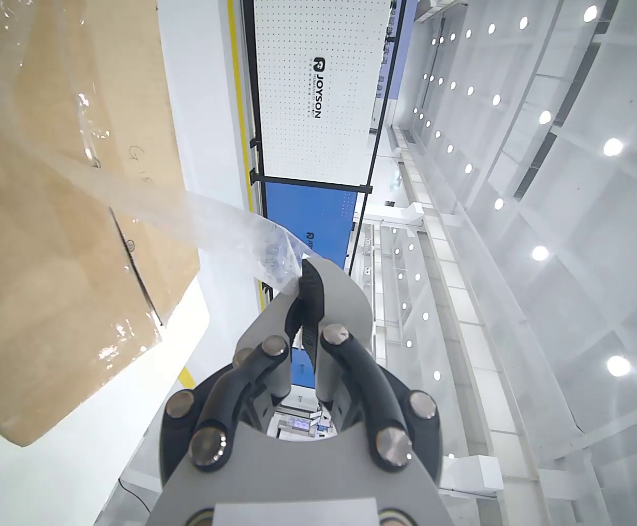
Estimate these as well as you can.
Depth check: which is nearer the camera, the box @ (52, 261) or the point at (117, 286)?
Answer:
box @ (52, 261)
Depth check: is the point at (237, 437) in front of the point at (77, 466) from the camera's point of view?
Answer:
yes
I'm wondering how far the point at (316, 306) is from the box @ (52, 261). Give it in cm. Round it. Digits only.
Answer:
16
